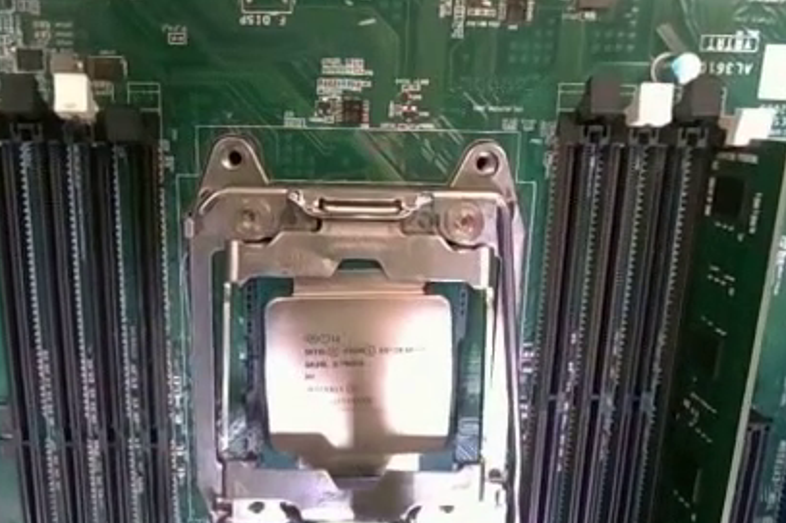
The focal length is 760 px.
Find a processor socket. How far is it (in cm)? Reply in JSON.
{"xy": [358, 305], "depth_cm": 17.0}
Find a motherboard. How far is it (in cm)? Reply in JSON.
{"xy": [447, 199], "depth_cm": 16.6}
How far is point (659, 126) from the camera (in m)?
0.157
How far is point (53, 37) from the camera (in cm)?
16.1
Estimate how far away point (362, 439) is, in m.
0.179
